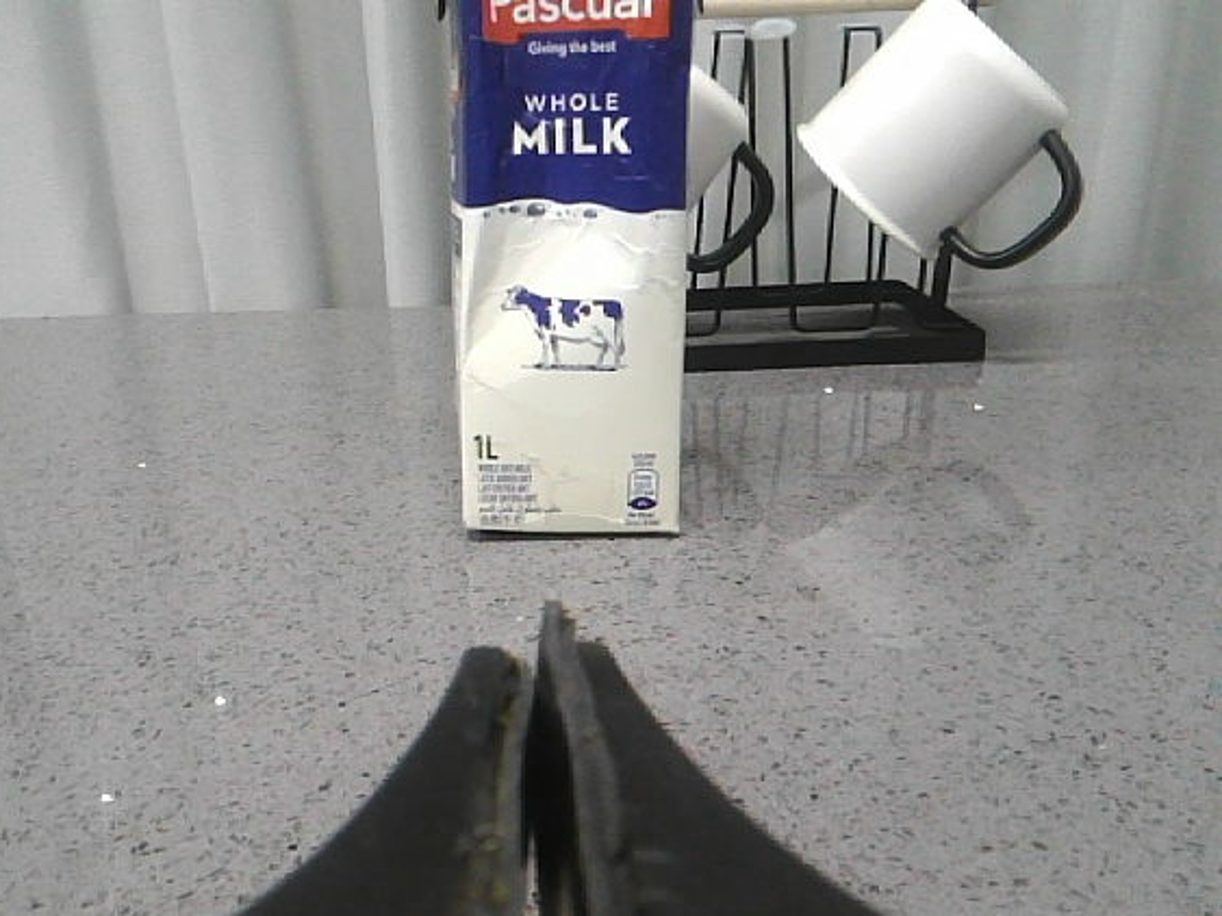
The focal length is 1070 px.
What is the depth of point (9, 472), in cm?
45.4
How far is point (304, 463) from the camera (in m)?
0.450
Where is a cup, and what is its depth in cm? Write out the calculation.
Location: (945, 113)
Opposite edges: (867, 61), (1050, 240)
Apparent span = √((1050 - 867)² + (240 - 61)²) = 256 px
True span ≈ 11.8 cm
Depth = focal length · true span / apparent span = 1070 · 11.8 / 256 = 49.3 cm
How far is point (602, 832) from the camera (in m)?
0.075
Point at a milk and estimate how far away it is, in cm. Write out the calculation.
Location: (567, 287)
Opposite edges: (453, 265), (684, 267)
Apparent span = √((684 - 453)² + (267 - 265)²) = 231 px
True span ≈ 7.1 cm
Depth = focal length · true span / apparent span = 1070 · 7.1 / 231 = 32.9 cm
